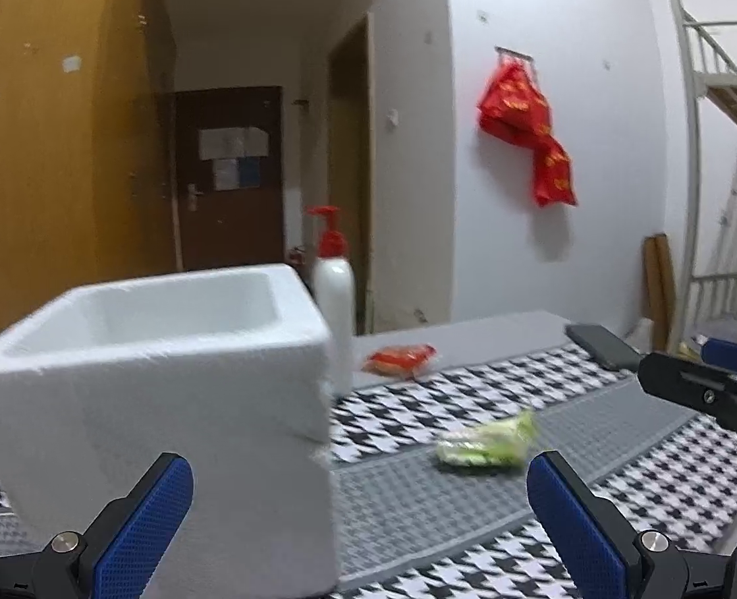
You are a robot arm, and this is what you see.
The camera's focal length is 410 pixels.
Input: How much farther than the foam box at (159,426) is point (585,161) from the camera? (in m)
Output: 1.51
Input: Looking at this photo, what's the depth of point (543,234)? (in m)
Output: 1.64
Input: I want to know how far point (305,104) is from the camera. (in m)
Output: 3.33
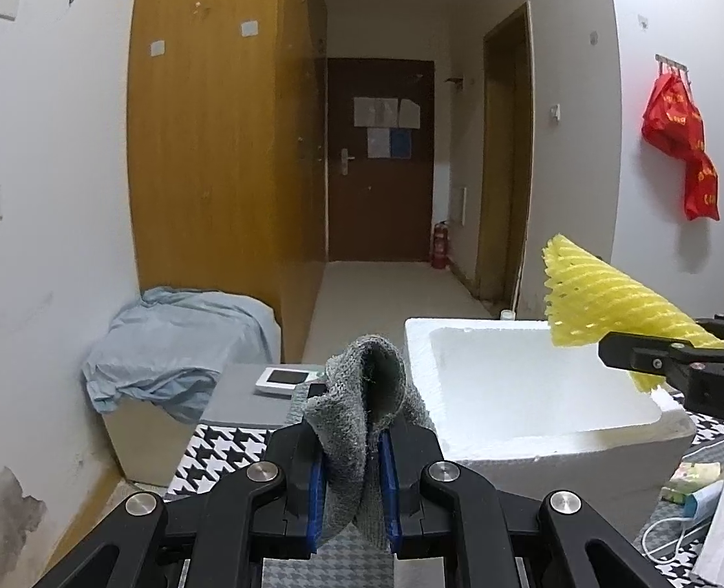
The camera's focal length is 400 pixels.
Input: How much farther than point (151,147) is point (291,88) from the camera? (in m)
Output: 0.31
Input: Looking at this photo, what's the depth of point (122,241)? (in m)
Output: 1.28
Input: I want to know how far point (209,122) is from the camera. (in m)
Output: 1.24
